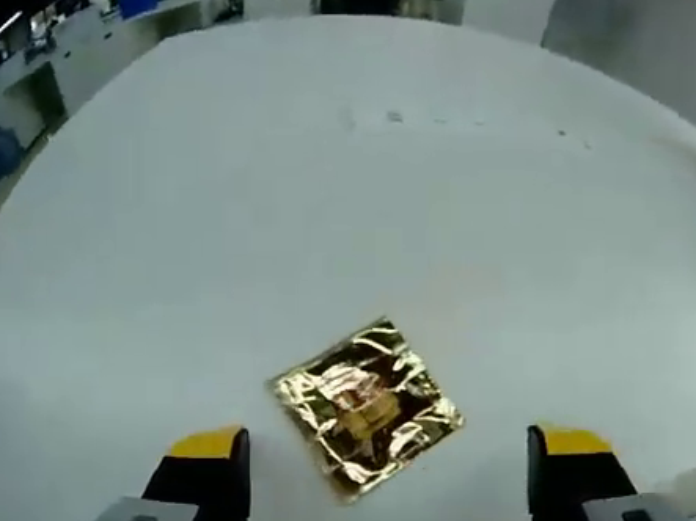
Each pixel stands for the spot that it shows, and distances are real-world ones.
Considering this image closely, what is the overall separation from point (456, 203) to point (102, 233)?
24.9cm

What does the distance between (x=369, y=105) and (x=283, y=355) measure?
24.7cm

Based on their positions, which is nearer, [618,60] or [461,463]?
[461,463]

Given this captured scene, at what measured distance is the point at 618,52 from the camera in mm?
1550

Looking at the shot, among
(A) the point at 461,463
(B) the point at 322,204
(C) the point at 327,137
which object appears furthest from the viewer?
(C) the point at 327,137

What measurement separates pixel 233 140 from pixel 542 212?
0.813ft

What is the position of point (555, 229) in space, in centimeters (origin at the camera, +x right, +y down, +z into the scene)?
(14.5, -2.4, 20.1)

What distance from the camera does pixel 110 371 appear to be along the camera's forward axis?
13.3cm

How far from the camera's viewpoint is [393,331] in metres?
0.152

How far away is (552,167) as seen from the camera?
0.253 metres

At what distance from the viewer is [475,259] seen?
181mm

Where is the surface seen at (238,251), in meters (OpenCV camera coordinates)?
(-0.062, -0.006, 0.180)

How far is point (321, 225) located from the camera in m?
0.193

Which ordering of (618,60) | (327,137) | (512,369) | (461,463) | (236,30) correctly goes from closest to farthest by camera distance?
(461,463) < (512,369) < (327,137) < (236,30) < (618,60)

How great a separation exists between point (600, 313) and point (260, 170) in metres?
0.246

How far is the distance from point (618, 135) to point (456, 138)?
32.0 cm

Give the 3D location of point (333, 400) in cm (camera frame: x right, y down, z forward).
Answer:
(-0.7, 5.9, 13.1)

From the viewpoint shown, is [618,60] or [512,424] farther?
[618,60]

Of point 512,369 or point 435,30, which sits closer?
point 512,369

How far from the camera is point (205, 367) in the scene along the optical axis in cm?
13.9

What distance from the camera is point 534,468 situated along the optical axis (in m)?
0.075

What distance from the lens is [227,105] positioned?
0.296m

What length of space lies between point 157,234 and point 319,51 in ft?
1.216
